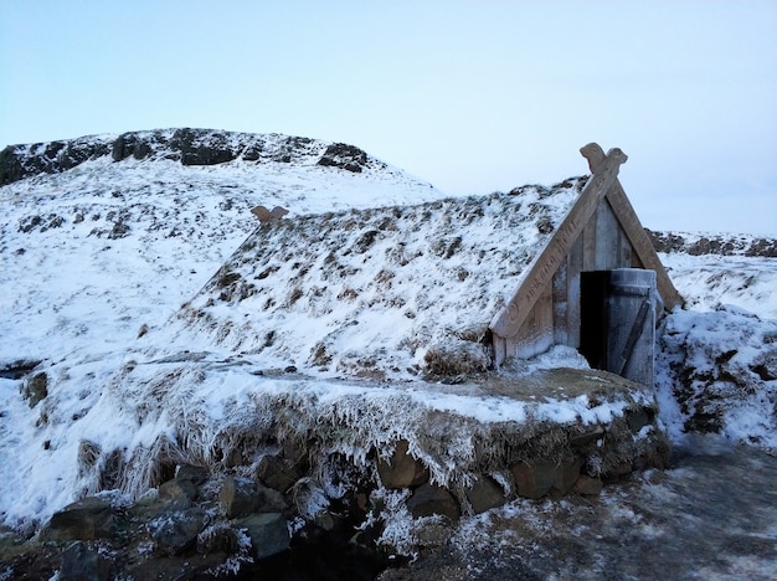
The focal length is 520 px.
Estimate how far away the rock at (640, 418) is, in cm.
547.3
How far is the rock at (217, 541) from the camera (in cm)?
438.7
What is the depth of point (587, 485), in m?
4.93
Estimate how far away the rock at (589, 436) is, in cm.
494.5
